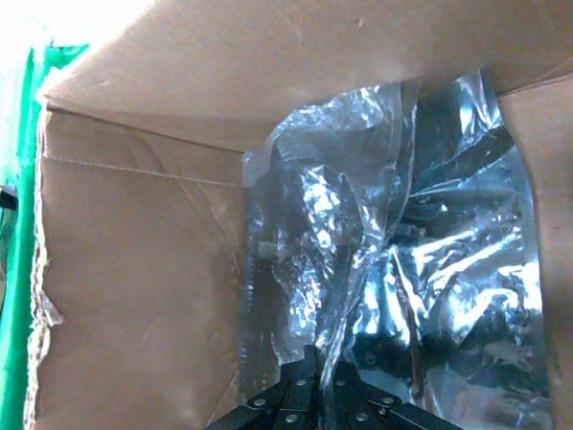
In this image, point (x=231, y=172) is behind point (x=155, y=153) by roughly 4.2 cm.
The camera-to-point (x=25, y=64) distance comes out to 87.4 cm.
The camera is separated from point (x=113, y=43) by 13.9 cm.
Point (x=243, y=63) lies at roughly 15.3 cm from the camera.
